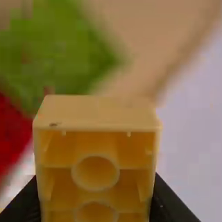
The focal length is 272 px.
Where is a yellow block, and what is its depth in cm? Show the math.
Pixel: (95, 116)
Opposite edges: (36, 173), (154, 173)
Size in pixels = 154 - 36 = 118 px
True size ~ 3.1 cm
Depth = focal length * true size / size in pixels = 272 * 3.1 / 118 = 7.1 cm
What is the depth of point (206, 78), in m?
0.228
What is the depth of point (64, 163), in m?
0.071
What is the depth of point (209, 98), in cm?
23.1
